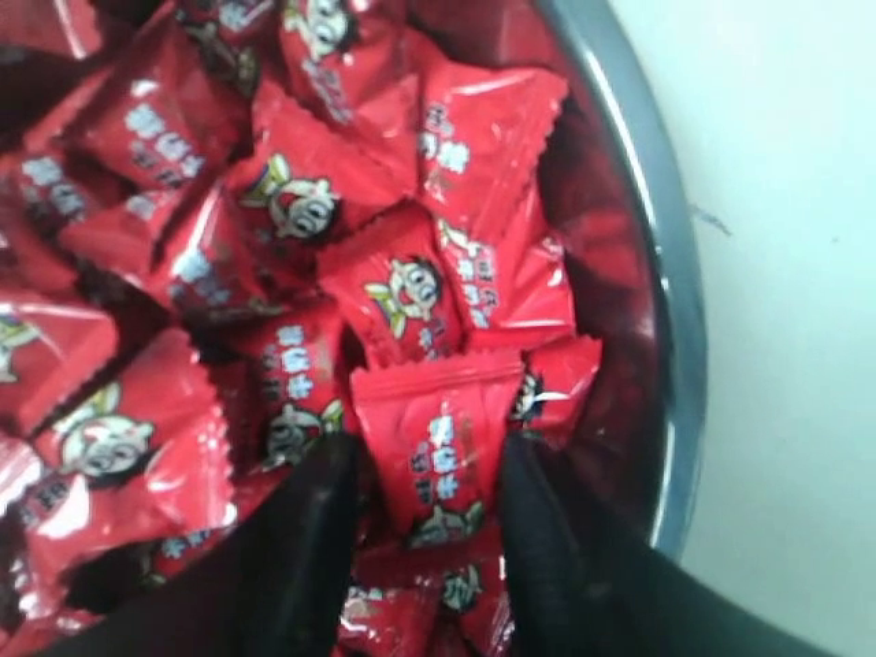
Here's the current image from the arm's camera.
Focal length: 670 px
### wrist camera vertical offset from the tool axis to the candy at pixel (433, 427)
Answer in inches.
0.4 up

